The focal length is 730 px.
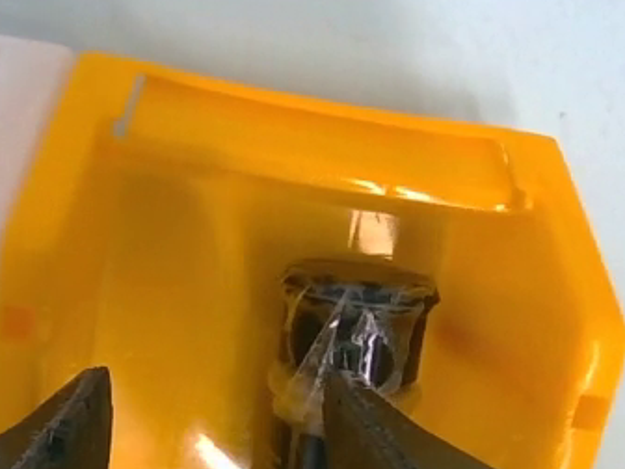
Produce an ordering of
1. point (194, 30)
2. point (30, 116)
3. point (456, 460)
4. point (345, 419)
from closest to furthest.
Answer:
point (456, 460), point (345, 419), point (30, 116), point (194, 30)

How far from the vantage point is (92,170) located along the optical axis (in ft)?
0.501

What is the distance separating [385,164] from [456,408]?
6.7cm

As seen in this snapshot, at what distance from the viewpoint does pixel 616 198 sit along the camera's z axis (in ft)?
0.747

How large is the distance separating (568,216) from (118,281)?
119 millimetres

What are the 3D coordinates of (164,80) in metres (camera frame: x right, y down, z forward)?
(-0.035, -0.036, 0.174)

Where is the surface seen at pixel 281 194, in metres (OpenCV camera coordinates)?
(-0.009, -0.011, 0.209)

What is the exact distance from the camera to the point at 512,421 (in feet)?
0.546

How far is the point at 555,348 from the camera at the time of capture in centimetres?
15.7

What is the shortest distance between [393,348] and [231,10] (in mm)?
102

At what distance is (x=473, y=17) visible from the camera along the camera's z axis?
0.708 ft

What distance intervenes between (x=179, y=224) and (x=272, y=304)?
0.117ft

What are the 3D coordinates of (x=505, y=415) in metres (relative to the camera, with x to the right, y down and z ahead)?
(0.044, 0.042, 0.169)

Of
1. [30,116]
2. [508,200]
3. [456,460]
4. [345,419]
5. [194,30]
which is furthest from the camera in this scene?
[194,30]

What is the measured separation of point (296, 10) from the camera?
208 millimetres

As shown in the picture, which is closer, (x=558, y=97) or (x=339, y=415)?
(x=339, y=415)

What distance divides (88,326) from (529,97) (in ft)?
0.460

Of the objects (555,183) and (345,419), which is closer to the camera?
(345,419)

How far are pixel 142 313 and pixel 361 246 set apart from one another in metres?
0.067

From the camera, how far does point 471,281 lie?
0.645 feet

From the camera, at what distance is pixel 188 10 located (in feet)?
0.667

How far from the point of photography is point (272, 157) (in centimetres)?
16.9

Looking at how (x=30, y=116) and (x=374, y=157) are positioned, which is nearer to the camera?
(x=30, y=116)
